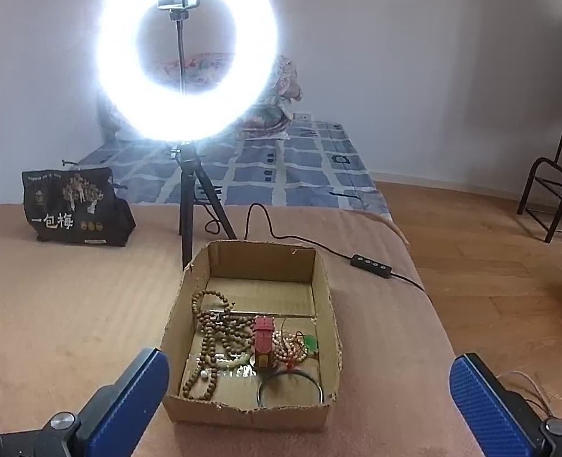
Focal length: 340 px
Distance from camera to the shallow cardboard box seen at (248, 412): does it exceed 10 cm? yes
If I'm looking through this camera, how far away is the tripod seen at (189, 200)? 50.7 cm
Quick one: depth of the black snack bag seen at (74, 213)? 55.1 cm
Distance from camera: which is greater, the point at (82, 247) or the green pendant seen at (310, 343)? the point at (82, 247)
